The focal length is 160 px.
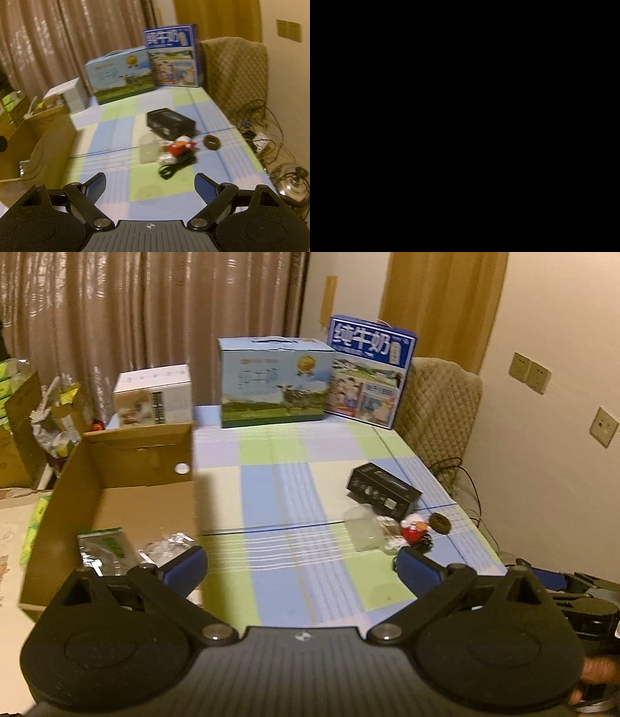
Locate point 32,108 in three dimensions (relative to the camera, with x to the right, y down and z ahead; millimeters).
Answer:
(-1012, -161, 1085)

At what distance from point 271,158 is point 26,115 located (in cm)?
169.8

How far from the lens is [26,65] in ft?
4.392

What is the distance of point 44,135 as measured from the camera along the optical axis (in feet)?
1.179

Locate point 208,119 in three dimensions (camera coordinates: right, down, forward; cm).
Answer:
(17.1, -2.1, 50.5)

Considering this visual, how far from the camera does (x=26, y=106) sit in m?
1.168

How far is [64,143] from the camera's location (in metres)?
0.465

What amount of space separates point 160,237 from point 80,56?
5.604 feet

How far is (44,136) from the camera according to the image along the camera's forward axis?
0.361 meters

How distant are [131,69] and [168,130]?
379 mm

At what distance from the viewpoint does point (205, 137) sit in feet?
1.387

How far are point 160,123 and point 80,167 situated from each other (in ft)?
0.861

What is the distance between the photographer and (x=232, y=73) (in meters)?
0.752

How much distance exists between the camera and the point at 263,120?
0.891 metres

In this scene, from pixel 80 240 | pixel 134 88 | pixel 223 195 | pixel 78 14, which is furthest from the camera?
pixel 78 14

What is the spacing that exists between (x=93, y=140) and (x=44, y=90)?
153.7 cm

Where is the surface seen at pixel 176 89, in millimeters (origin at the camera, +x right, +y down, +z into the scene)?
(98, -162, 715)

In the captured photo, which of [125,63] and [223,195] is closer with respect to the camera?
[223,195]

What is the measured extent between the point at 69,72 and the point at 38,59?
42.7 cm

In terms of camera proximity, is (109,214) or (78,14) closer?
(109,214)

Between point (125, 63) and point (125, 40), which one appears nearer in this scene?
point (125, 63)

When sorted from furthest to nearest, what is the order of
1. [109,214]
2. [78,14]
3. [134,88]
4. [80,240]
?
[78,14], [134,88], [109,214], [80,240]

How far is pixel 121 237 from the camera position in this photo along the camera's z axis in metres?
0.046
